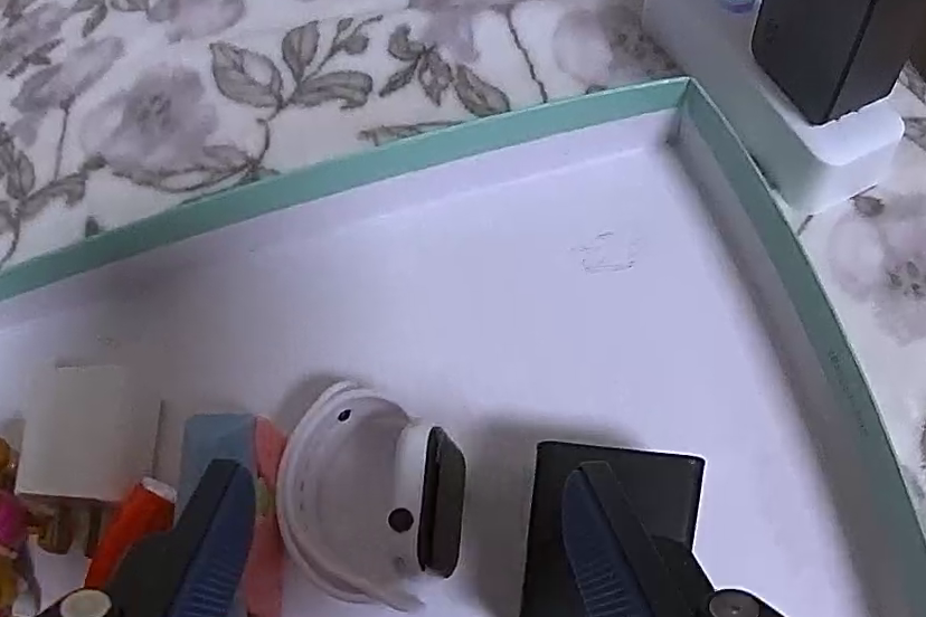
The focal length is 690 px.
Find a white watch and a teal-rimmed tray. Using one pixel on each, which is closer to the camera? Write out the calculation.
White watch: pixel (390, 491), depth ≈ 15.8 cm
Teal-rimmed tray: pixel (312, 178), depth ≈ 21.9 cm
Comparison: 15.8 < 21.9
Closer to the camera: white watch
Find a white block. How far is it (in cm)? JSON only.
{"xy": [83, 440], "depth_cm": 18.6}
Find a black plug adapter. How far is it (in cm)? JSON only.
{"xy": [663, 500], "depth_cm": 14.8}
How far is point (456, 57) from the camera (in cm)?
26.8
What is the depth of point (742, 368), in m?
0.189
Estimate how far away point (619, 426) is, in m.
0.188
